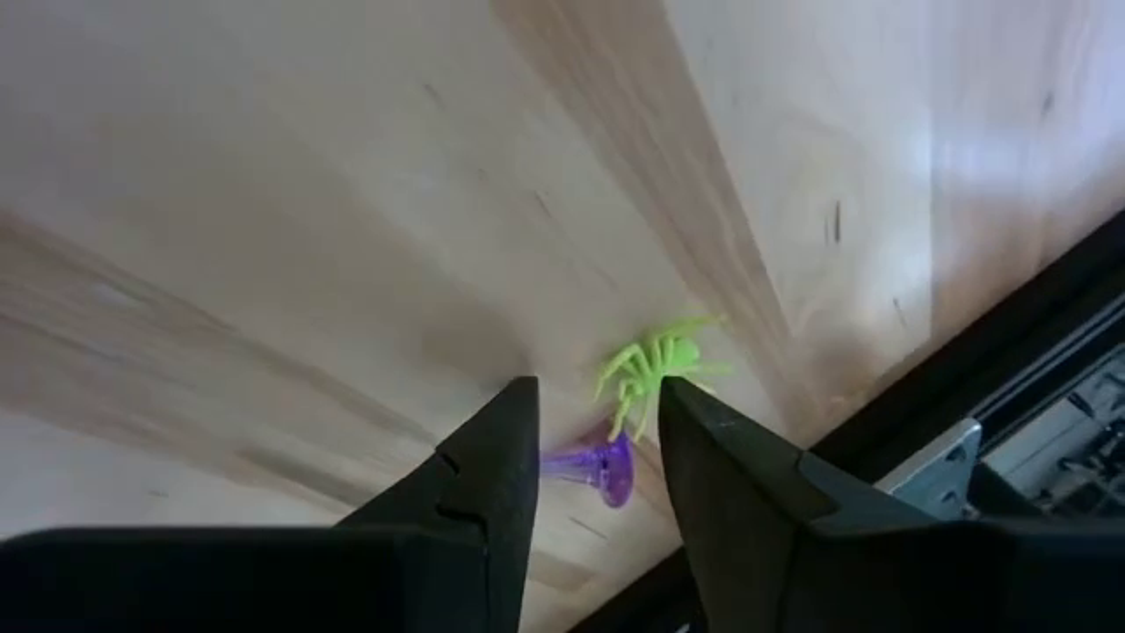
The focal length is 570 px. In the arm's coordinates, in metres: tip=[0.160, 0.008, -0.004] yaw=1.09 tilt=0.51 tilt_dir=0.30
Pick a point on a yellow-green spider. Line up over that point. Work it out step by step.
Yellow-green spider: at (658, 359)
Going straight down, the gripper lands at: (591, 371)
Gap right in the image ≈ 0.015 m
Gap up in the image ≈ -0.001 m
Image right, in the arm's axes = (cos(yaw), sin(yaw)) = (cos(1.09), sin(1.09)) = (0.462, 0.887)
Image up, in the arm's axes = (-sin(yaw), cos(yaw)) = (-0.887, 0.462)
Move = gap right * image right + gap up * image up = 0.015 * (0.462, 0.887) + (-0.001) * (-0.887, 0.462) = (0.008, 0.013) m
Goal = tip + move = (0.160, 0.008) + (0.008, 0.013) = (0.168, 0.021) m
Distance to move = sqrt(0.008^2 + 0.013^2) = 0.015 m
Already lined up (within 0.02 m)? 0.015 < 0.02, so yes
